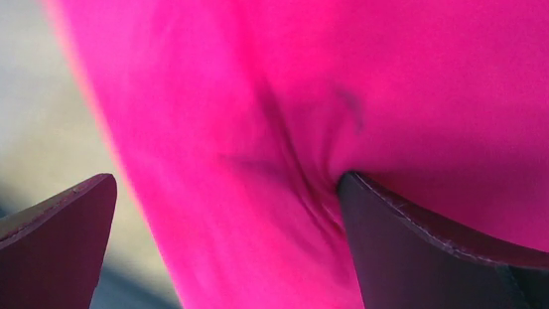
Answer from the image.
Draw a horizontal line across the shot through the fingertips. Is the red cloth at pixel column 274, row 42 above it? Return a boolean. True
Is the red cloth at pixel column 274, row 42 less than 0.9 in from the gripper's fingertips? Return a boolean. False
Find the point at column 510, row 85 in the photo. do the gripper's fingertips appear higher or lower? Lower
